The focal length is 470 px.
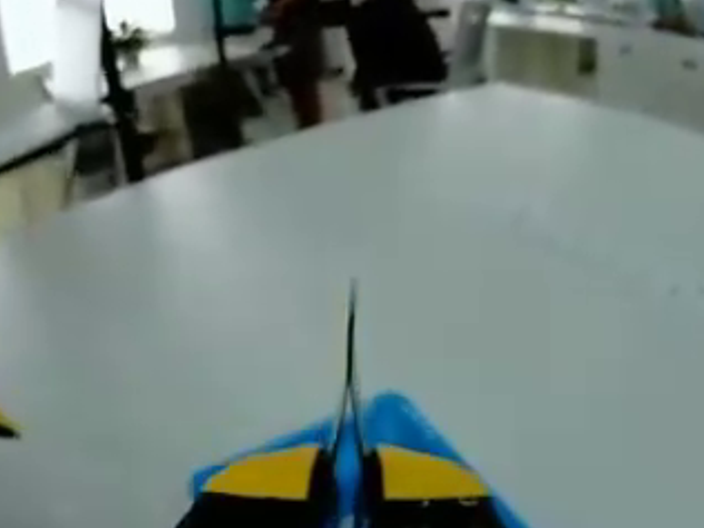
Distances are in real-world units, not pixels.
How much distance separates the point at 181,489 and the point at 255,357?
4.95 inches

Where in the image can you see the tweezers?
[350,357]

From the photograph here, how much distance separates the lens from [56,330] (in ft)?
1.287

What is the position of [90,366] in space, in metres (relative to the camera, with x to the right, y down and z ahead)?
(-0.222, 0.093, 0.353)

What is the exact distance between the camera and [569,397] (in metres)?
0.294

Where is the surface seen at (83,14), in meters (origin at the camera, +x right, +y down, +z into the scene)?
(-0.472, -0.424, 0.640)

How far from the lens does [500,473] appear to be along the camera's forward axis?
0.255 meters

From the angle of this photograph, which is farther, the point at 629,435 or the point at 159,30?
the point at 159,30

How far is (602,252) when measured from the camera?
0.433 m

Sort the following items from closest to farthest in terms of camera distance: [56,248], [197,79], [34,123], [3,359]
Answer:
[3,359] → [56,248] → [34,123] → [197,79]

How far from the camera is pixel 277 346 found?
1.213 feet

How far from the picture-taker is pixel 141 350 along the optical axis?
37.0 centimetres

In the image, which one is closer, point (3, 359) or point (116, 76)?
point (3, 359)

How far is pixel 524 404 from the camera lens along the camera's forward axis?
0.297m

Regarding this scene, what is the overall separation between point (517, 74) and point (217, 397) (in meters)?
3.307

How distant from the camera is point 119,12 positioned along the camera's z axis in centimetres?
314.7

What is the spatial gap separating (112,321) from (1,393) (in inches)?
5.20

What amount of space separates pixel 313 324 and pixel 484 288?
153 mm
